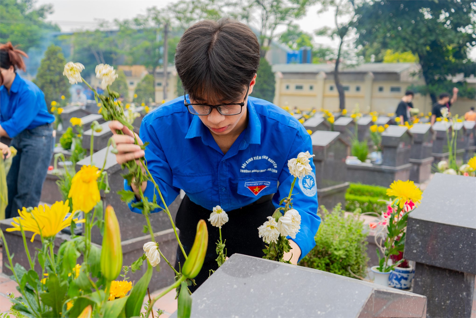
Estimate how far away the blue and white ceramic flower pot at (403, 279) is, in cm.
237.1
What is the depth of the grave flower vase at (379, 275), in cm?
238.9
